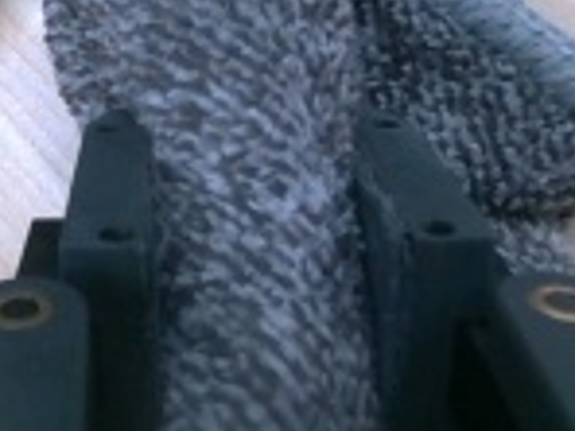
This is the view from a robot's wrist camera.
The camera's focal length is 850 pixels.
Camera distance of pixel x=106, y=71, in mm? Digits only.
95
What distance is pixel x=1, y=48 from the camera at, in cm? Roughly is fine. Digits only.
14
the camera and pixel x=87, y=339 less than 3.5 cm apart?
Nope
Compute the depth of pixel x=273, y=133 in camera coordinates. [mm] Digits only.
87
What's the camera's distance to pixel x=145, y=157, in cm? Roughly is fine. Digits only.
8
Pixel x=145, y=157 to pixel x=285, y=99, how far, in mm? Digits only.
16
